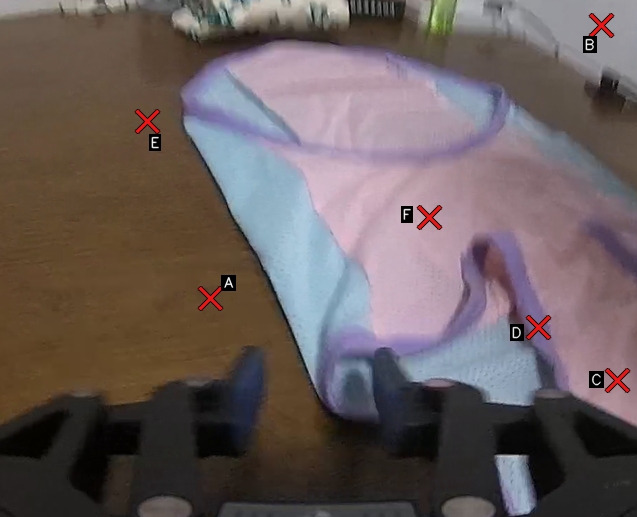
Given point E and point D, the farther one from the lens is point E.
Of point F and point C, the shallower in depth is point C.
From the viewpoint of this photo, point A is 222 millimeters away.
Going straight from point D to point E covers 284 millimeters.
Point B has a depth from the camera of 908 millimeters.
